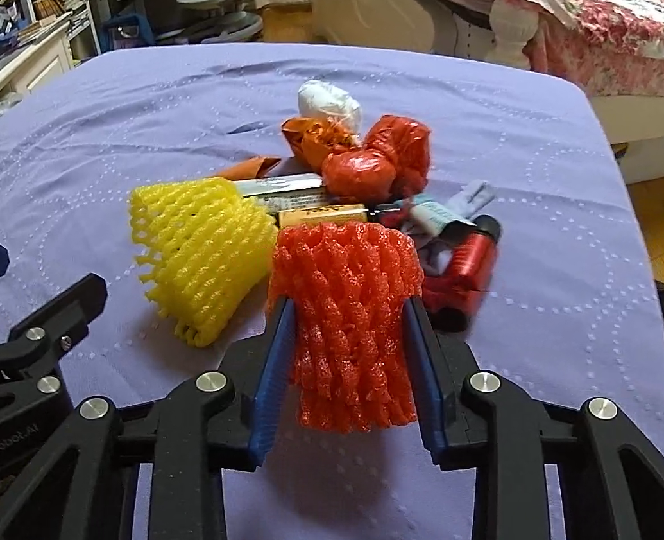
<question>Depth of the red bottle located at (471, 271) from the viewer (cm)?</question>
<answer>18.8 centimeters</answer>
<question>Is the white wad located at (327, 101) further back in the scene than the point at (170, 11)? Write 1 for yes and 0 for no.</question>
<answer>0</answer>
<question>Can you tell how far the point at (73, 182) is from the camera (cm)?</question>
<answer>28.7 centimeters</answer>
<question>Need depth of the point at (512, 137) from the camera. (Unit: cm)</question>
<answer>29.7 centimeters</answer>
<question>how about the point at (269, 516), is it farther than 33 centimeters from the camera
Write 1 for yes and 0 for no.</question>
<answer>0</answer>
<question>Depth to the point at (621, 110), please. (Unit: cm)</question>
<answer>79.4 centimeters</answer>
